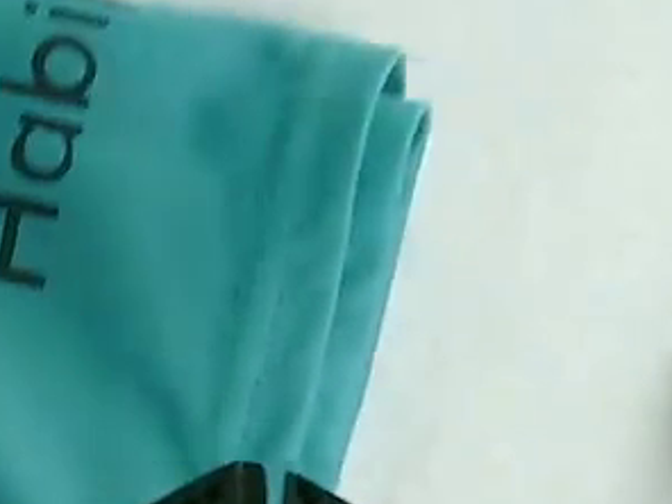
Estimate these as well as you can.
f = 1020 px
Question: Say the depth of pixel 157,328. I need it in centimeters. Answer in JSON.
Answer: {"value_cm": 19.9}

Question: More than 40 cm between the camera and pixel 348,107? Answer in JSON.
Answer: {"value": false}

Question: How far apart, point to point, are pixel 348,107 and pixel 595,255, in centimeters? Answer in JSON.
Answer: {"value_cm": 6.5}

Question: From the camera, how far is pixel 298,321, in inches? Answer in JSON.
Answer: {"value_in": 7.8}

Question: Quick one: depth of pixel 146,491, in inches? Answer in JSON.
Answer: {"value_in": 7.7}

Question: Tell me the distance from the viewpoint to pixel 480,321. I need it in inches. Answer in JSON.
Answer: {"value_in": 8.7}

